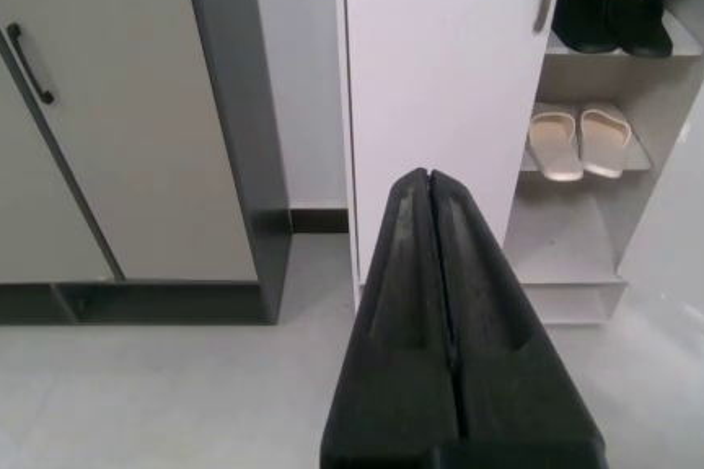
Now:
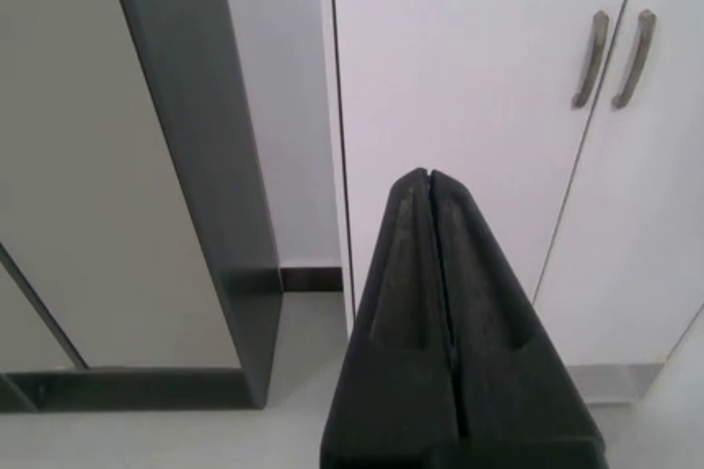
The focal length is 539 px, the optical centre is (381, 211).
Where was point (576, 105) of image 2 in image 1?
[535, 30]
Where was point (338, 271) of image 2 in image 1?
[344, 212]
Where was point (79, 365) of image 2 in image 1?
[117, 276]
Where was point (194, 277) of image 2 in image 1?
[222, 188]
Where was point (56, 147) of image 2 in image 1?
[117, 64]
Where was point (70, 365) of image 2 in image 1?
[110, 276]
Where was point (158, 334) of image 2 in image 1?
[188, 245]
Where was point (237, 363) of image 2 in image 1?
[254, 277]
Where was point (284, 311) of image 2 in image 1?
[293, 251]
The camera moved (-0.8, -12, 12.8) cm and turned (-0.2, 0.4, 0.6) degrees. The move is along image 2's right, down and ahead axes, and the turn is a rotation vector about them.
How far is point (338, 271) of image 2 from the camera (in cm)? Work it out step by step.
In image 1: (344, 212)
Lens distortion: small
With the camera's turn undone = (344, 212) rotated by (0.2, -0.4, -0.6) degrees = (340, 211)
Parallax in y = 211 - 271 = -60 px
Pixels from centre = 211 - 211 = 0 px
Depth = (focal length · move down - pixels from centre · move ahead) / parallax = (539 · (-12) - 0 · 12.8) / (-60) = (-6468 - 0) / (-60) = -6468 / (-60) = 107.8 cm
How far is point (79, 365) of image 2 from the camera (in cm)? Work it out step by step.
In image 1: (117, 276)
Lens distortion: small
With the camera's turn undone = (117, 276) rotated by (0.2, -0.4, -0.6) degrees = (113, 277)
Parallax in y = 277 - 365 = -88 px
Pixels from centre = 277 - 211 = 66 px
Depth = (focal length · move down - pixels from centre · move ahead) / parallax = (539 · (-12) - 66 · 12.8) / (-88) = (-6468 - 844.8) / (-88) = -7312.8 / (-88) = 83.1 cm
